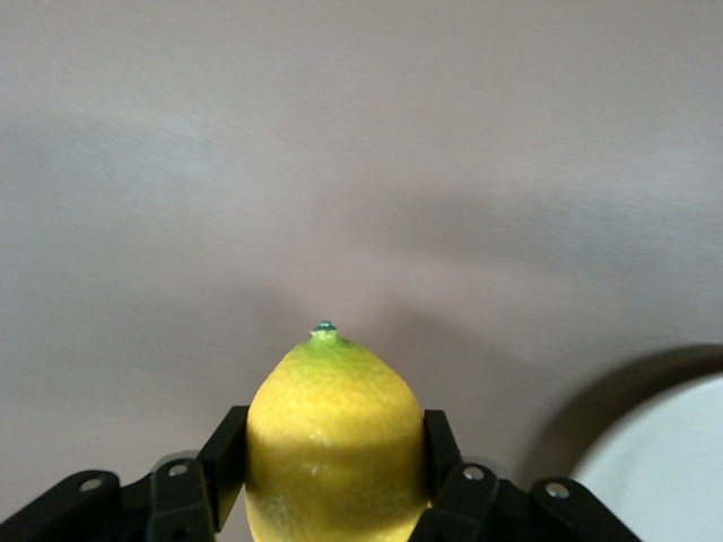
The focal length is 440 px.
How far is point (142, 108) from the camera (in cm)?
20.4
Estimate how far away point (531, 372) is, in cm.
22.2
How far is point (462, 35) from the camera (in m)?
0.19
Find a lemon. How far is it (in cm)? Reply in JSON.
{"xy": [334, 434], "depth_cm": 12.2}
